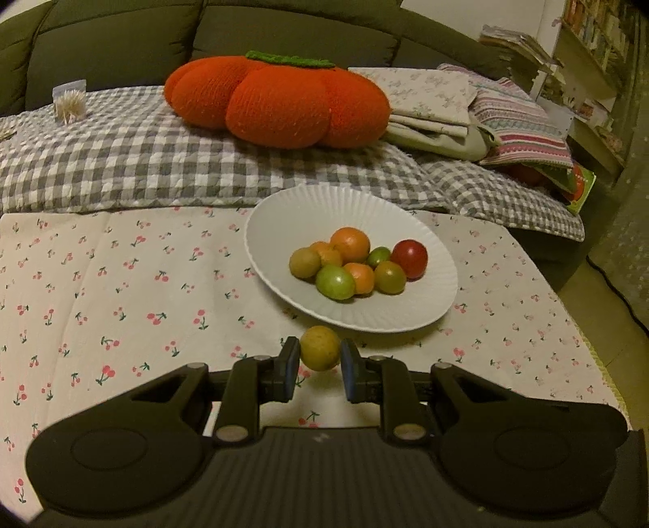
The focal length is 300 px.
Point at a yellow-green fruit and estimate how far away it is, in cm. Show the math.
Pixel: (319, 343)
Edge pixels: (320, 325), (320, 371)
Size in the image = 371 - 325 = 46 px
Real size ≈ 2.4 cm
Distance from the camera = focal length × real size / size in the image = 300 × 2.4 / 46 = 15.7 cm
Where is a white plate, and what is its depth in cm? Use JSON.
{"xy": [296, 217], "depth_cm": 32.5}
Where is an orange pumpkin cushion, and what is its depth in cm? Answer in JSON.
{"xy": [280, 105], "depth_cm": 31.4}
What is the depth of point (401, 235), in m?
0.346
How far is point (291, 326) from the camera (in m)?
0.249
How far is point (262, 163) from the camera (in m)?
0.367
